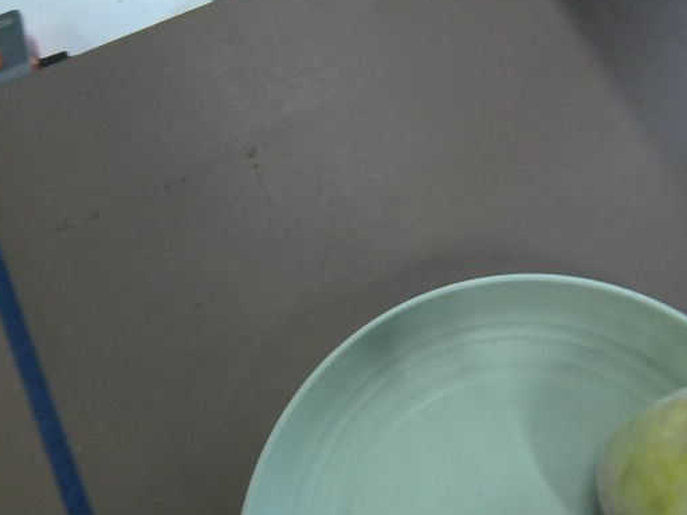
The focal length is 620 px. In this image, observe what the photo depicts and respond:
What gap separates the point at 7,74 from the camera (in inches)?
14.95

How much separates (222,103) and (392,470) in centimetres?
18.3

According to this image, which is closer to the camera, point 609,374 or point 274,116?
point 609,374

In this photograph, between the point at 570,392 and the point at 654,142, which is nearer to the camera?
the point at 570,392

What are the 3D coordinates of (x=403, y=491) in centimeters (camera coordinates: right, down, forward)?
(2.4, 9.6, 25.1)

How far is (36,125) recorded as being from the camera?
29.9cm

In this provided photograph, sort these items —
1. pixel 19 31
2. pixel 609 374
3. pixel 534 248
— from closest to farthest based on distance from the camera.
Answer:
1. pixel 609 374
2. pixel 534 248
3. pixel 19 31

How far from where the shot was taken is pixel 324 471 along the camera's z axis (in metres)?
0.247

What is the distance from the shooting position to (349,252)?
11.01 inches

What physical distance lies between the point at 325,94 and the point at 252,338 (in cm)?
11.9

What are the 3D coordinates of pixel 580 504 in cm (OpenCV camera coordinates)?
(9.7, 10.2, 24.8)

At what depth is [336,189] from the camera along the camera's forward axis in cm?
28.7

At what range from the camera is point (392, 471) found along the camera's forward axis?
252 millimetres

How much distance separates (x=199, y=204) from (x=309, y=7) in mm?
111

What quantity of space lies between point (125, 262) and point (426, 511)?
17.0cm

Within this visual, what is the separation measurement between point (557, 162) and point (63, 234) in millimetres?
228

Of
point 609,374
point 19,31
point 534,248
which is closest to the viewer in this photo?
point 609,374

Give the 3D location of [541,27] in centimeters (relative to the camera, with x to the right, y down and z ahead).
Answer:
(9.6, -11.1, 30.0)

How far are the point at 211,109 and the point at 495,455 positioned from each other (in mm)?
202

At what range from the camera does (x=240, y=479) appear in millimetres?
260

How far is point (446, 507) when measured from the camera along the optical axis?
25.0 cm

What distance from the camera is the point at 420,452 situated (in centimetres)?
25.4

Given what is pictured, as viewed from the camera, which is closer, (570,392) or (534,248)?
(570,392)
